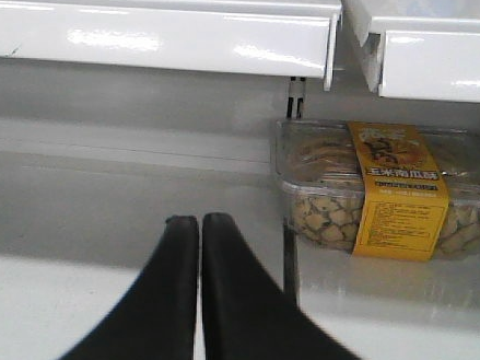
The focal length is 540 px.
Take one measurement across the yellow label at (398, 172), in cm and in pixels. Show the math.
Physical span ≈ 14.9 cm
Edge pixels: (397, 125), (402, 258)
Span in pixels = √((402 − 397)² + (258 − 125)²) = 133 px
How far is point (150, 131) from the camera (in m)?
0.695
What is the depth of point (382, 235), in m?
0.523
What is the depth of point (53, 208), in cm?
62.8
